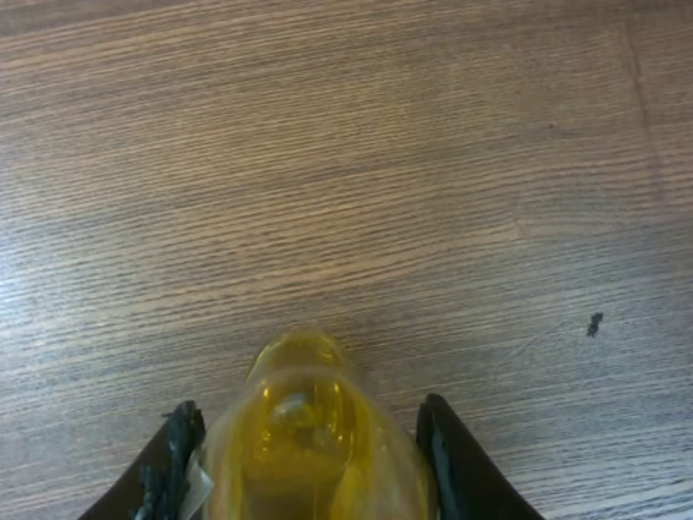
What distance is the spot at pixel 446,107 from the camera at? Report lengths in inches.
The spot at pixel 446,107 sits 9.2 inches from the camera.
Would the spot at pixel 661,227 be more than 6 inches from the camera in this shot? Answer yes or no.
Yes.
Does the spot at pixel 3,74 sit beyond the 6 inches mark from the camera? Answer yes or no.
Yes.
